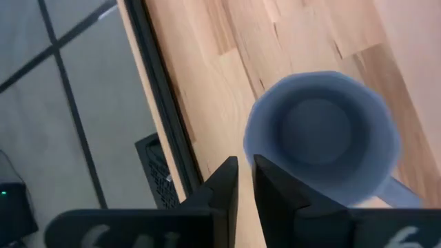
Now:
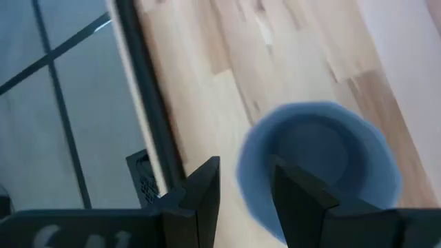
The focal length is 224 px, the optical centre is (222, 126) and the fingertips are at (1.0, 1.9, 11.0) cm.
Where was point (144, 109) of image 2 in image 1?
[153, 94]
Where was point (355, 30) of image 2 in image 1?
[361, 6]
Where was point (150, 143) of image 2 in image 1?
[160, 129]
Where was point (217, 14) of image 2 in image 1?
out of view
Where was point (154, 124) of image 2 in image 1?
[163, 108]
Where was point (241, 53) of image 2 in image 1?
[247, 32]
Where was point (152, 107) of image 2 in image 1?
[161, 92]
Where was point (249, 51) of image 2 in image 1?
[254, 30]
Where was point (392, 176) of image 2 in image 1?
[392, 148]
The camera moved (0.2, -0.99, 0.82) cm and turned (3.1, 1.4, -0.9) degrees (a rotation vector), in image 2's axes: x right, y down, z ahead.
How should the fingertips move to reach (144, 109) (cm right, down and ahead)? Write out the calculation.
In image 1: (153, 94)
Lens distortion: small
Corrected for the turn = (153, 94) rotated by (-3.1, -1.4, 0.9) degrees = (148, 105)
Shift in x = 148 - 144 = 4 px, too small to triangulate
Depth by eye: about 28.1 cm
Right of the camera = (x - centre x) * depth / focal length = (144 - 222) * 28.1 / 224 = -9.8 cm
Down from the camera = (y - centre y) * depth / focal length = (109 - 126) * 28.1 / 224 = -2.1 cm
From the fingertips = (right, down, depth) - fingertips = (-9.8, -2.1, 28.1) - (1.0, 1.9, 11.0) = (-10.8, -4.0, 17.1) cm
Is that point where the fingertips would close? no
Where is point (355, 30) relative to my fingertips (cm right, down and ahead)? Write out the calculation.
In image 1: (361, 6)
Lens distortion: small
Corrected for the turn = (361, 6) rotated by (-3.1, -1.4, 0.9) degrees = (352, 25)
Shift in y = 25 - 30 = -5 px, too small to triangulate
Depth by eye: about 20.6 cm
Right of the camera: about 12.4 cm
Down from the camera: about -8.9 cm
From the fingertips = (right, down, depth) - fingertips = (12.4, -8.9, 20.6) - (1.0, 1.9, 11.0) = (11.4, -10.8, 9.6) cm
Is that point where the fingertips would close? no
